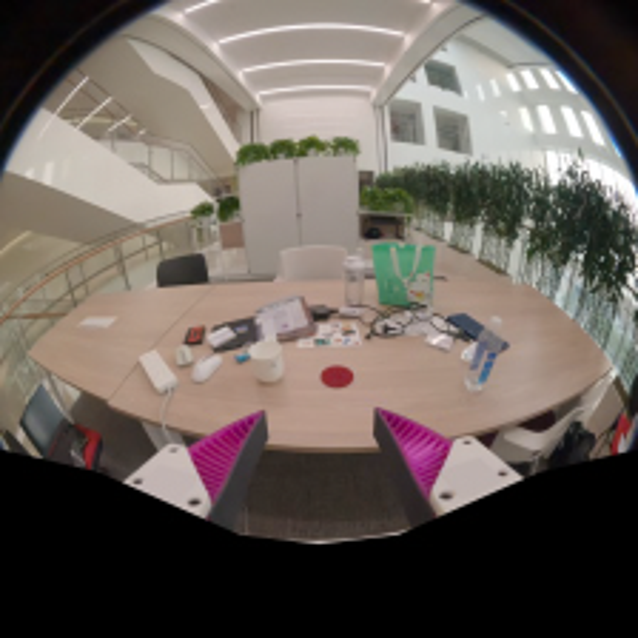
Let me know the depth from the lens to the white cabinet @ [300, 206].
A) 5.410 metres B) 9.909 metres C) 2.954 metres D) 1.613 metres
C
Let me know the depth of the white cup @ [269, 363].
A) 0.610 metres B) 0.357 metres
A
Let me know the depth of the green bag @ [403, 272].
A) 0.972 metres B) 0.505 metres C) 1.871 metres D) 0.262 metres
A
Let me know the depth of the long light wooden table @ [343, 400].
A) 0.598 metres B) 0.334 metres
A
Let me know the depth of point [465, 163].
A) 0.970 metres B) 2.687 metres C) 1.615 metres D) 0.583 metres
B
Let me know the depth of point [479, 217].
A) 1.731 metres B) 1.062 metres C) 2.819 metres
C
